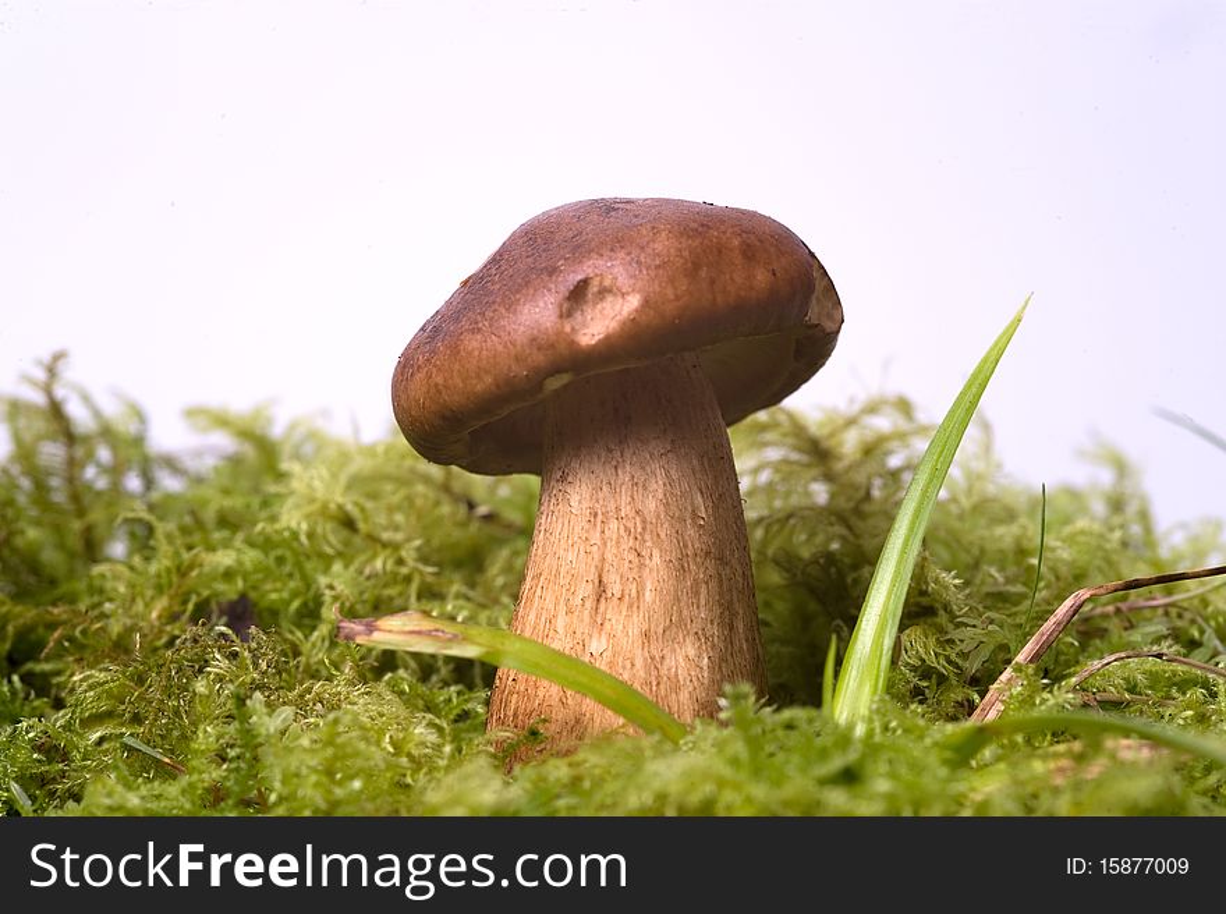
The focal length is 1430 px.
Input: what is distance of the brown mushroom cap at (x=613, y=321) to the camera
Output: 0.20 meters
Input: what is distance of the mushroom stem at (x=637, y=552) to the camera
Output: 0.23 meters
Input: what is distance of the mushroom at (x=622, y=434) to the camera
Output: 0.23 meters
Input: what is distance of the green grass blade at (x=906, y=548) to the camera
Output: 0.21 meters
